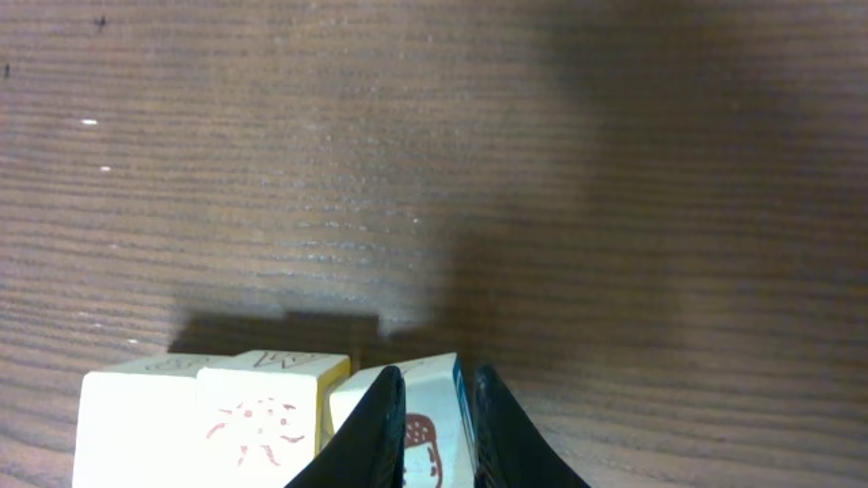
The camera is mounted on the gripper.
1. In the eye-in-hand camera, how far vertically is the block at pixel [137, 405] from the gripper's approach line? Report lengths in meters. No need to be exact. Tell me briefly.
Target offset 0.01 m down.
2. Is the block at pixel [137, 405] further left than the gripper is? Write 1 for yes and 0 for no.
1
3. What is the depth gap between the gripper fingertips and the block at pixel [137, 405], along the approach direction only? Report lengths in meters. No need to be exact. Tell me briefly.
0.01 m in the pointing direction.
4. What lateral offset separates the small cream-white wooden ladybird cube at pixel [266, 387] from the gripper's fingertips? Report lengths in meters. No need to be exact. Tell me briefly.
Around 0.04 m left.
